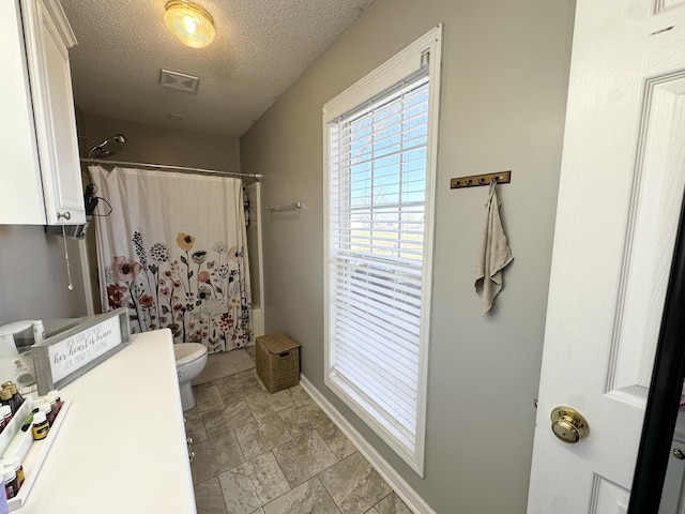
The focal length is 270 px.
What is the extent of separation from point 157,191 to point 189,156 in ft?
2.66

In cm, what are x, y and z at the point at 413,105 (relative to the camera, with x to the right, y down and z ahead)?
(32, -68, 122)

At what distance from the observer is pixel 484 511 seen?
1035 millimetres

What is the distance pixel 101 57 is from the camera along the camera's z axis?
174 centimetres

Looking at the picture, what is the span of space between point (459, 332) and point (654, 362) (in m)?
0.59

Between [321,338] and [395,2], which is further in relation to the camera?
[321,338]

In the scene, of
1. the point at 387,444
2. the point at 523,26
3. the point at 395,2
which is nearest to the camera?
the point at 523,26

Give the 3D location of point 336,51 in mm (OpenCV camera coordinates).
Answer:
(-35, -1217, 1622)

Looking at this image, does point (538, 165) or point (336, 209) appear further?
point (336, 209)

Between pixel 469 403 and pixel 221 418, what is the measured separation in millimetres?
1732

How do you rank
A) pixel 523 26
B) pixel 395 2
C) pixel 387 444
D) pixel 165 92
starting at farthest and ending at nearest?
1. pixel 165 92
2. pixel 387 444
3. pixel 395 2
4. pixel 523 26

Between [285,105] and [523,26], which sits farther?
[285,105]

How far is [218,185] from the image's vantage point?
2.79m

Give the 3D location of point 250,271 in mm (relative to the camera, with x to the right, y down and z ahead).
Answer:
(-1122, 177, 3350)

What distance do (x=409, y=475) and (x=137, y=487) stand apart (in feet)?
4.03

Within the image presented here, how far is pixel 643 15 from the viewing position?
0.49 metres

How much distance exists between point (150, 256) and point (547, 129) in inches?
119

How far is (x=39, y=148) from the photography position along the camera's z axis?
0.85 meters

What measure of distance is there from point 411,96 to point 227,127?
97.8 inches

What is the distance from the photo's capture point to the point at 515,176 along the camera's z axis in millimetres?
871

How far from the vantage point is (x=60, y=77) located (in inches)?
44.9

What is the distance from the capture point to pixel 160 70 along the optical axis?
6.24ft

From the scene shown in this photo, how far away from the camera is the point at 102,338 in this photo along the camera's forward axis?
120 centimetres
